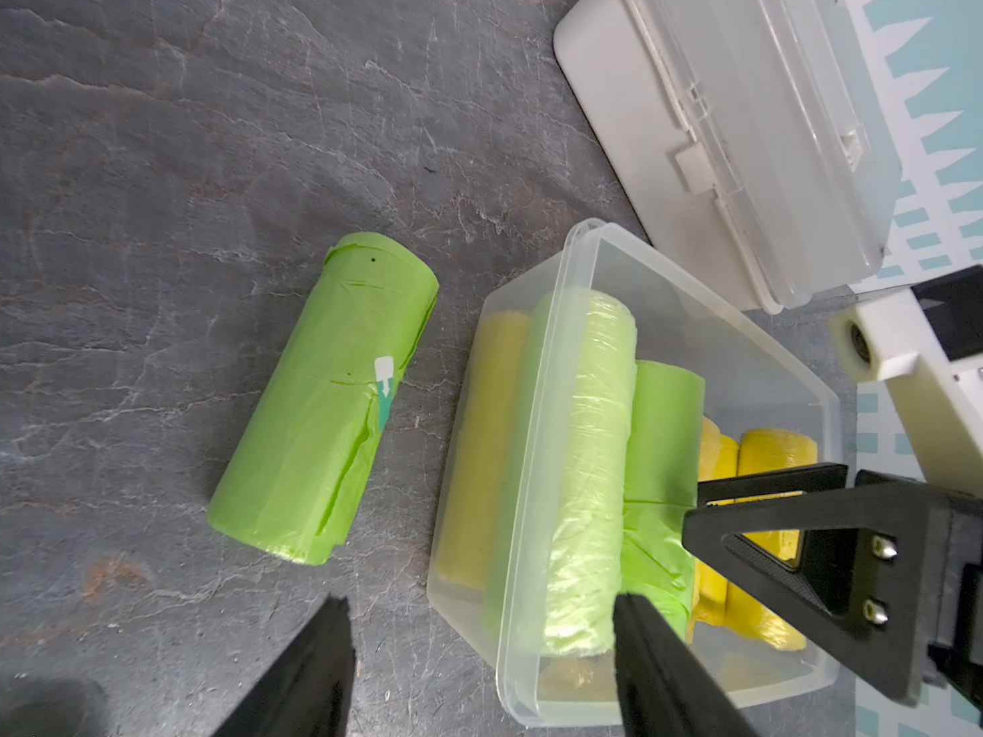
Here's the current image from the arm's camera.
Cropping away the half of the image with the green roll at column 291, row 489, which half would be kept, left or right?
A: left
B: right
B
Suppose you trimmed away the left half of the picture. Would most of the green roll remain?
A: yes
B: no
B
